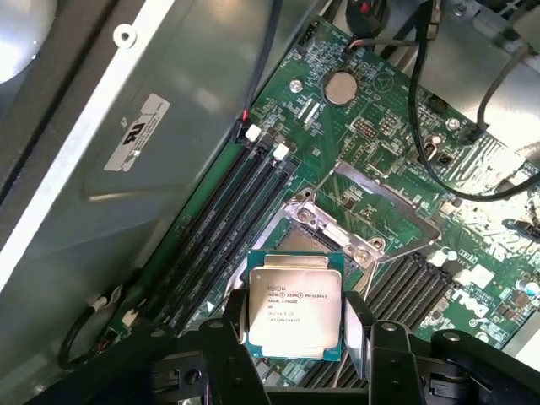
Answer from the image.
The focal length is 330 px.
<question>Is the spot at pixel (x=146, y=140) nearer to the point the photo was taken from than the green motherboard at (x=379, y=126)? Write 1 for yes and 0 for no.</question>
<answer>1</answer>
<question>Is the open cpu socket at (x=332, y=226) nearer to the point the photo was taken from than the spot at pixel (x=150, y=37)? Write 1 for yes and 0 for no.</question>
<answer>0</answer>
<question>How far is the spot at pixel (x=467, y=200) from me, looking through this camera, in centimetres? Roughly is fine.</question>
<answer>about 21cm</answer>
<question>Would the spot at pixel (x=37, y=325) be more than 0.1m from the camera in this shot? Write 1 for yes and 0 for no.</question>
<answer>1</answer>
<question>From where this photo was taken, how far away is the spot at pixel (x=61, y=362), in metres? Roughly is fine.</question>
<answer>about 0.19m</answer>
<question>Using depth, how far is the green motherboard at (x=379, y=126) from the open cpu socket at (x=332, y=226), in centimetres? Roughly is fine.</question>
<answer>about 7cm</answer>
